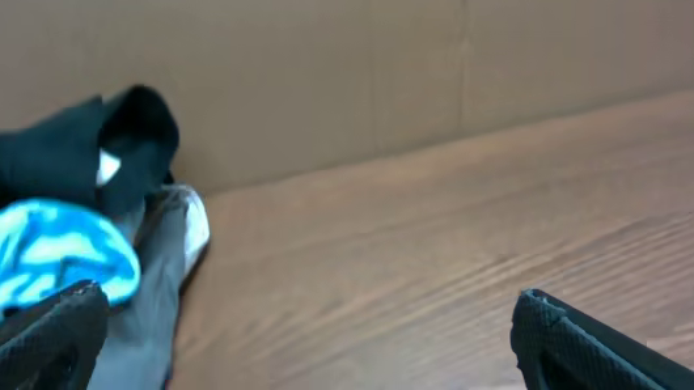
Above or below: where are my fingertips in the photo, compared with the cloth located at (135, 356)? The fingertips appear above the cloth located at (135, 356) in the photo.
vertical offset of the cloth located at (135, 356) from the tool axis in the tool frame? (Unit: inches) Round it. It's 9 inches down.
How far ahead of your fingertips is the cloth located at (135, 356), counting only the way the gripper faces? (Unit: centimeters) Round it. About 16 centimeters along the axis.
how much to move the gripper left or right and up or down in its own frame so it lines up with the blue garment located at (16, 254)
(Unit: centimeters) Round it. Go 20 centimeters left and 11 centimeters down.
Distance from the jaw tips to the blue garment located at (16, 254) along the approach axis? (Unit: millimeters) 157 millimeters along the approach axis.
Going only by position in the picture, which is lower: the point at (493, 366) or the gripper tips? In the picture, the point at (493, 366) appears lower than the gripper tips.
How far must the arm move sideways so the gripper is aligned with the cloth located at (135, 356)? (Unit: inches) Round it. Maybe 5 inches left.
